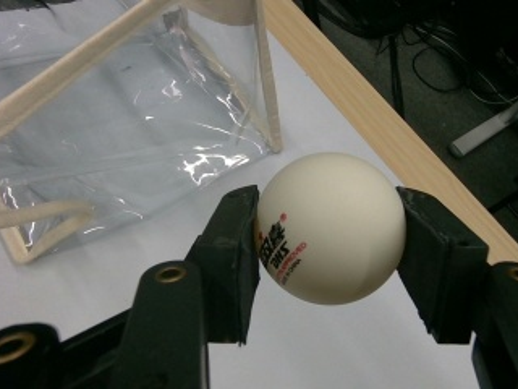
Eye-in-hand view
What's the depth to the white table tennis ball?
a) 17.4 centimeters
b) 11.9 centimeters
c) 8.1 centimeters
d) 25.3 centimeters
c)
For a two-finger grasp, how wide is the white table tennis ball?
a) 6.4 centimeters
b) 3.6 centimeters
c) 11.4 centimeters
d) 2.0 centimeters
b)
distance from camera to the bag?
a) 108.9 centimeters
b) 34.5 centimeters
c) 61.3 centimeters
b)
